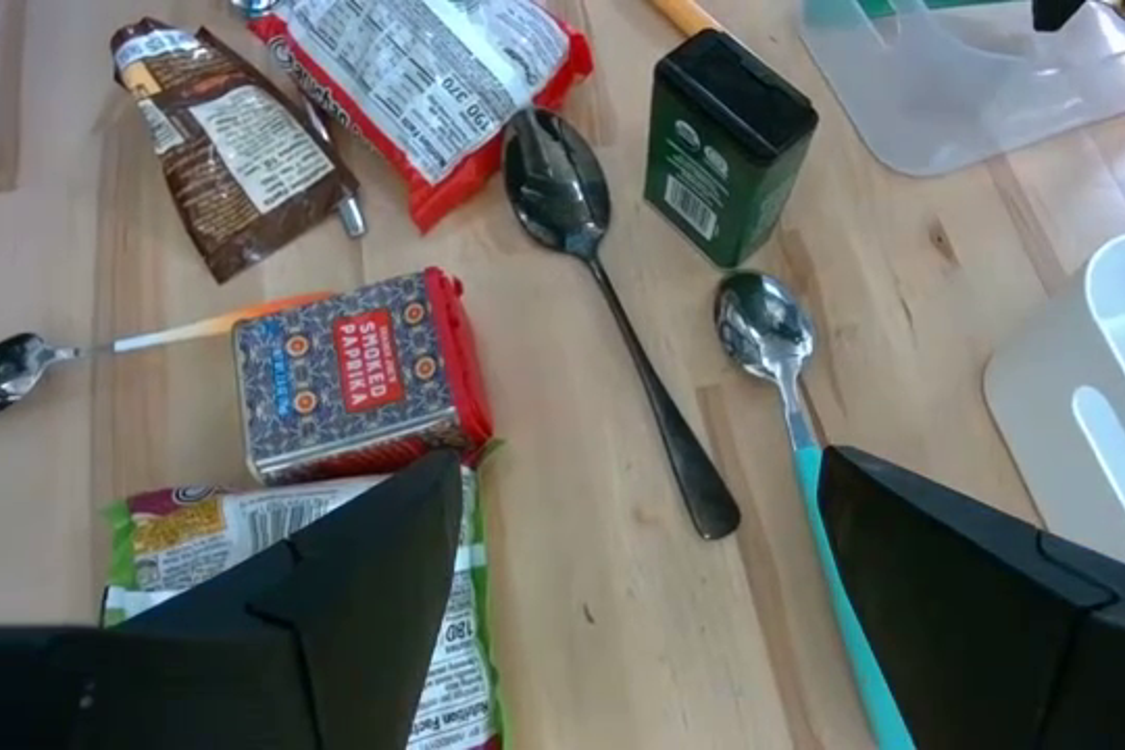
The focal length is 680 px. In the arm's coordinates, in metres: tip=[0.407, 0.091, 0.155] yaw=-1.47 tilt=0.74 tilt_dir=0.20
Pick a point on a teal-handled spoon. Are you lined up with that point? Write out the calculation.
Teal-handled spoon: pixel (792, 417)
Spot straight below the gripper: (658, 577)
Gap right in the image ~ 0.057 m
Gap up in the image ~ 0.063 m
Image right, in the arm's axes = (cos(yaw), sin(yaw)) = (cos(-1.47), sin(-1.47)) = (0.101, -0.995)
Image up, in the arm's axes = (-sin(yaw), cos(yaw)) = (0.995, 0.101)
Move = gap right * image right + gap up * image up = 0.057 * (0.101, -0.995) + 0.063 * (0.995, 0.101) = (0.068, -0.050) m
New position = tip + move = (0.407, 0.091) + (0.068, -0.050) = (0.475, 0.041) m
Distance to move = sqrt(0.068**2 + (-0.050)**2) = 0.084 m
Lined up (within 0.02 m)? 0.084 >= 0.02, so no
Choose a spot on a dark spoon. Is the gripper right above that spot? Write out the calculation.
Dark spoon: pixel (619, 313)
Spot straight below the gripper: (658, 577)
Gap right in the image ~ -0.014 m
Gap up in the image ~ 0.110 m
Image right, in the arm's axes = (cos(yaw), sin(yaw)) = (cos(-1.47), sin(-1.47)) = (0.101, -0.995)
Image up, in the arm's axes = (-sin(yaw), cos(yaw)) = (0.995, 0.101)
Move = gap right * image right + gap up * image up = -0.014 * (0.101, -0.995) + 0.110 * (0.995, 0.101) = (0.108, 0.025) m
New position = tip + move = (0.407, 0.091) + (0.108, 0.025) = (0.515, 0.116) m
Distance to move = sqrt(0.108**2 + 0.025**2) = 0.111 m
Lined up (within 0.02 m)? 0.111 >= 0.02, so no
